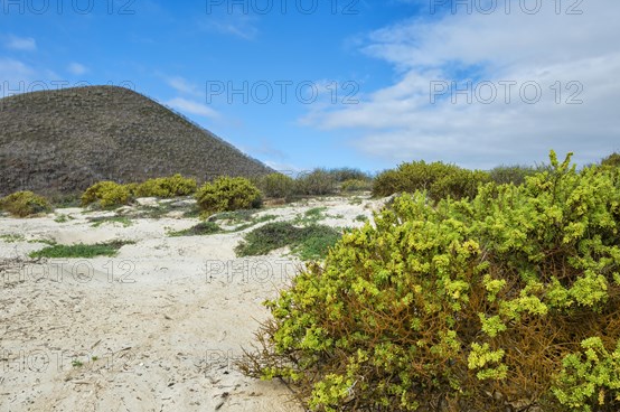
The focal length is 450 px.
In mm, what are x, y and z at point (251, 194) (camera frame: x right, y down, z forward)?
(-2326, -462, 17929)

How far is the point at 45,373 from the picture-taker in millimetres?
4100

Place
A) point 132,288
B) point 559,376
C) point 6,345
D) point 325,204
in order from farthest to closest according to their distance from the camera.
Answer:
point 325,204
point 132,288
point 6,345
point 559,376

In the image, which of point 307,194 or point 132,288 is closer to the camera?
point 132,288

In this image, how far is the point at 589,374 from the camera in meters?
2.22

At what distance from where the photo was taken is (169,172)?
3923 cm

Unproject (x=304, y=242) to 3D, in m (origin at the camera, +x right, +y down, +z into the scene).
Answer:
(-0.10, 0.76, 9.40)

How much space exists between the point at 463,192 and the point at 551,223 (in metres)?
10.8

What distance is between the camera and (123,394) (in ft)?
11.8

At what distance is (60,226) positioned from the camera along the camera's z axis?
47.3ft

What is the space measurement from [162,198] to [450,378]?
20974mm

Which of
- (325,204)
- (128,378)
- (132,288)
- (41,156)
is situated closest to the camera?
(128,378)

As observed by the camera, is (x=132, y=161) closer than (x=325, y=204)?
No

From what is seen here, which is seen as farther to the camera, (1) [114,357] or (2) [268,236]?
(2) [268,236]

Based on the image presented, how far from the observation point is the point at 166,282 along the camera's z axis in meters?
6.91

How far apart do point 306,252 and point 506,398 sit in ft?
21.0

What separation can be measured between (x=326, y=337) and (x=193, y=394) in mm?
1258

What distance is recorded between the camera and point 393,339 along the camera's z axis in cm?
260

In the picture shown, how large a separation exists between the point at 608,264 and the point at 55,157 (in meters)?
40.3

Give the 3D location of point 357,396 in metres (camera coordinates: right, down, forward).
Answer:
(0.28, 1.13, 2.66)

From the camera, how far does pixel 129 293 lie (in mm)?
6211

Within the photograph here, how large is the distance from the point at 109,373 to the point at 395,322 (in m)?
2.79

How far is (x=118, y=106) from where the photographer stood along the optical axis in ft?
164
